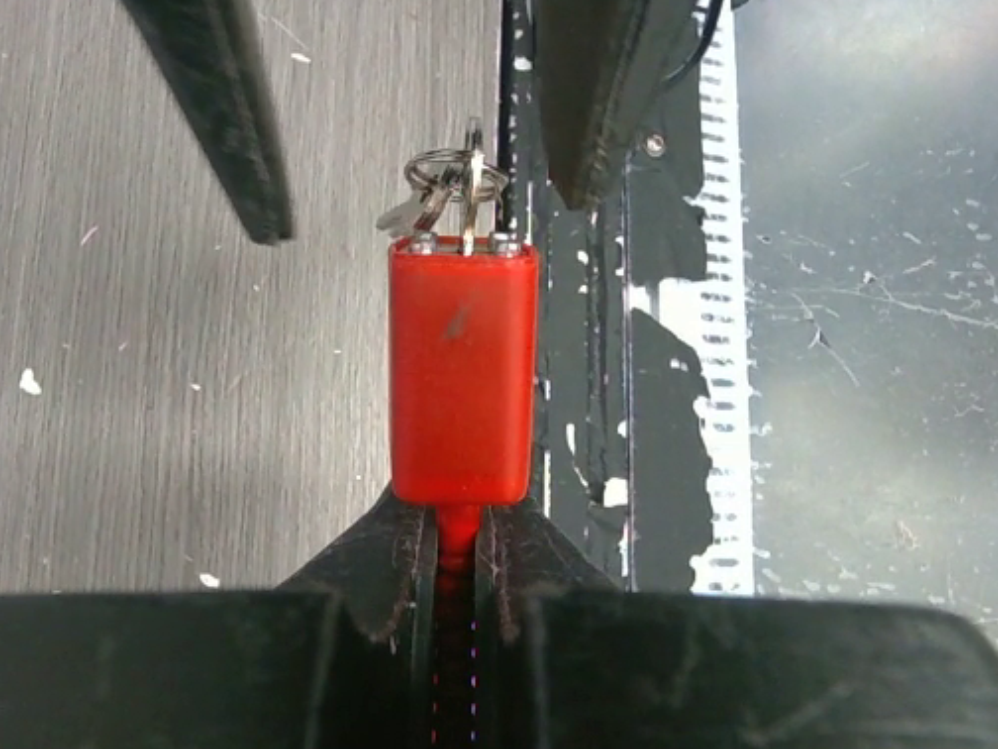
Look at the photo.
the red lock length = 3 cm.
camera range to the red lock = 9 cm.
